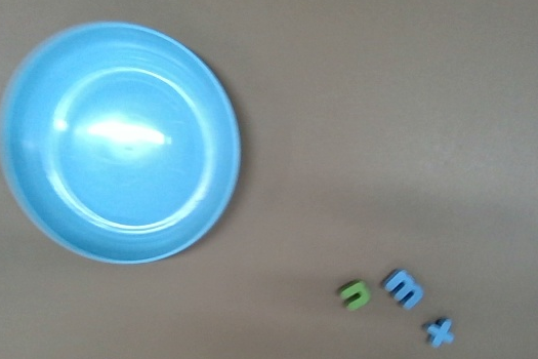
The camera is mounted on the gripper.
Operator: How wide should I open the fingers to get around the blue plate (metres)?
Robot: 0.199
Operator: Camera distance of the blue plate (metres)?
Robot: 0.350
